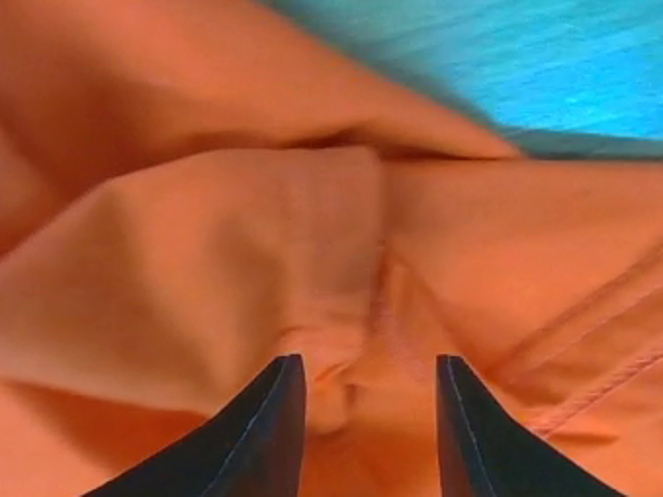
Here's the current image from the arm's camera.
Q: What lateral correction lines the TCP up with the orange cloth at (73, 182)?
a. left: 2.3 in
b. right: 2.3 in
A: a. left: 2.3 in
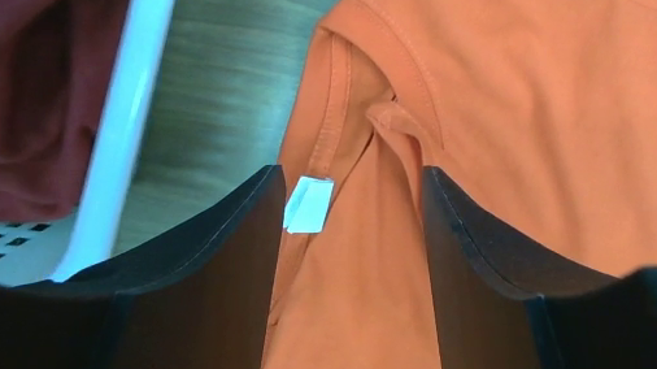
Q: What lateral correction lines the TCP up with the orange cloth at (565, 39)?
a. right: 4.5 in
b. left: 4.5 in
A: a. right: 4.5 in
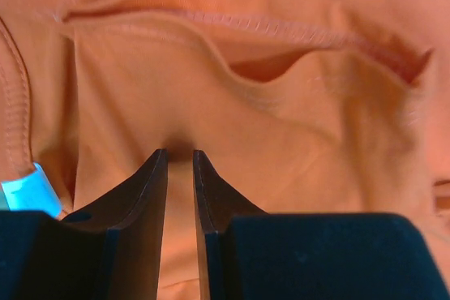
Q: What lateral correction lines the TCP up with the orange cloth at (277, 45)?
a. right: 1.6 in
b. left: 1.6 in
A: a. right: 1.6 in
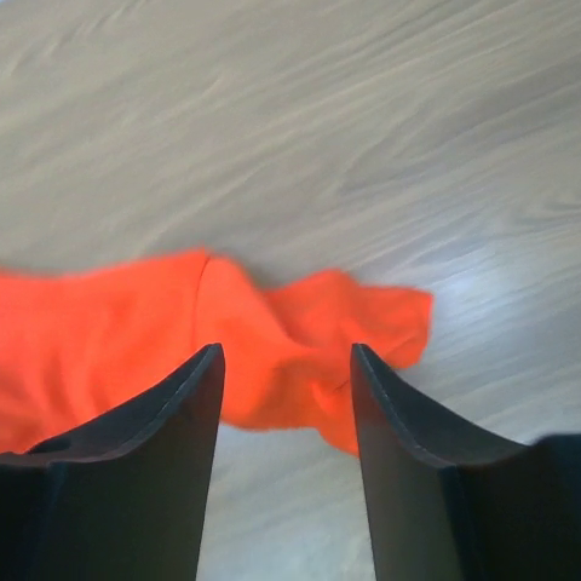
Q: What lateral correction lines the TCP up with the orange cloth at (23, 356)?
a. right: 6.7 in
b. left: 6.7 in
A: b. left: 6.7 in
